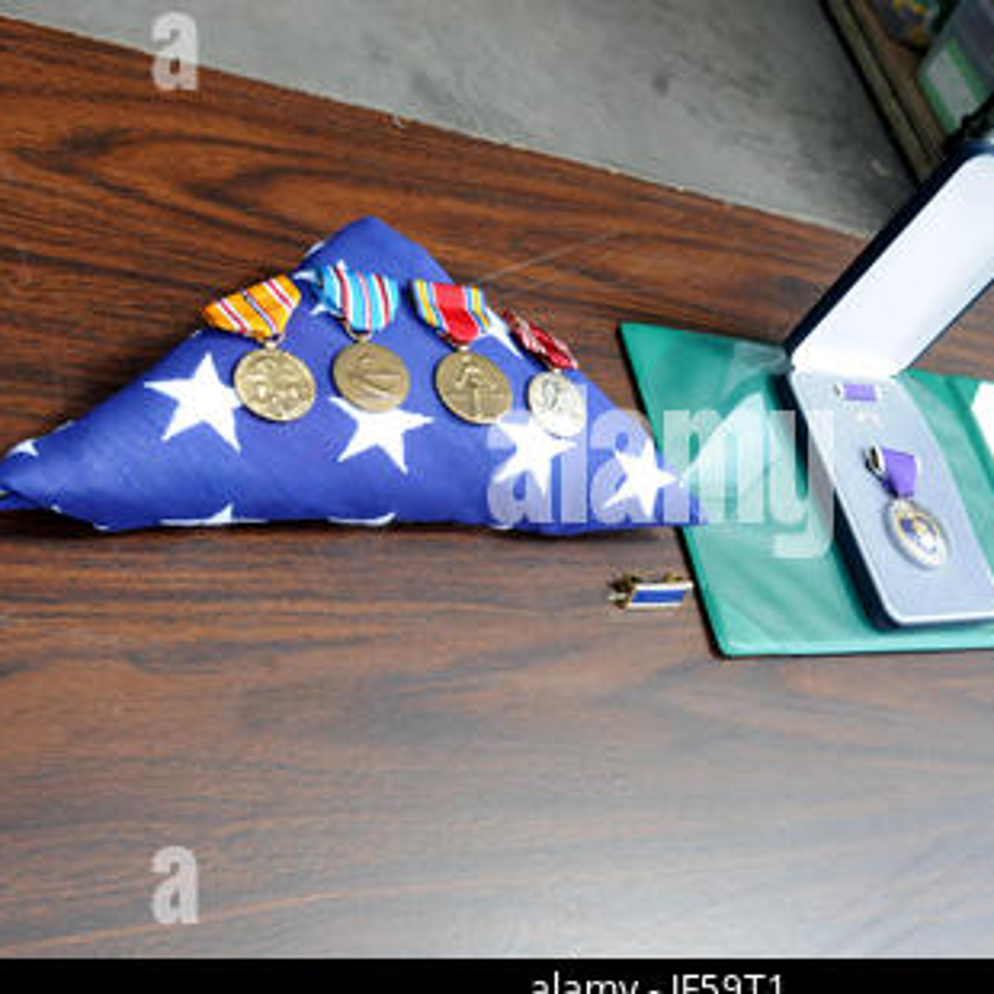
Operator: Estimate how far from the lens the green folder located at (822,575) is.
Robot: 59.2 cm.
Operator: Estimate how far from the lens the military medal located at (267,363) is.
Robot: 45.7 cm.
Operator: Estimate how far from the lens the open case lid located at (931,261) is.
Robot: 60.8 cm.
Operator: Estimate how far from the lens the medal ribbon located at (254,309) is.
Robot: 46.0 cm.
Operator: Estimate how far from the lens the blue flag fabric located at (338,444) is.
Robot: 45.7 cm.
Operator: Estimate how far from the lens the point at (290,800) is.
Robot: 42.4 cm.
